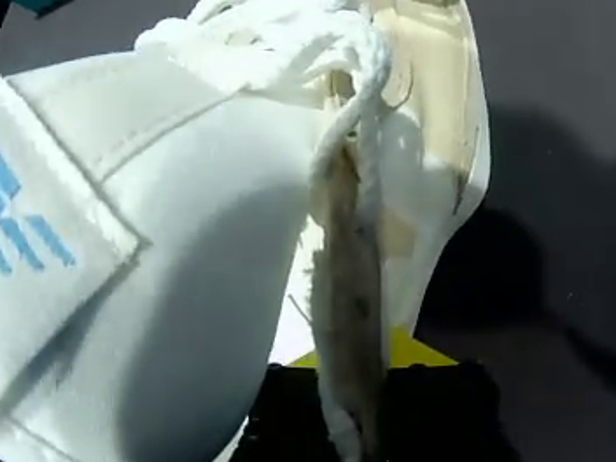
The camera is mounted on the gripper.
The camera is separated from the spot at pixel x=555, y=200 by 0.162 m.
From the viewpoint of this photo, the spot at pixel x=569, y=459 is 0.155 m away.
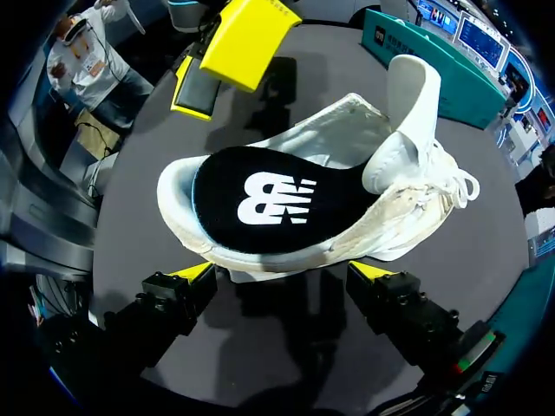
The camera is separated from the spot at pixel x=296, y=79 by 0.288 m.
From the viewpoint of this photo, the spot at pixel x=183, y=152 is 0.233 m away.
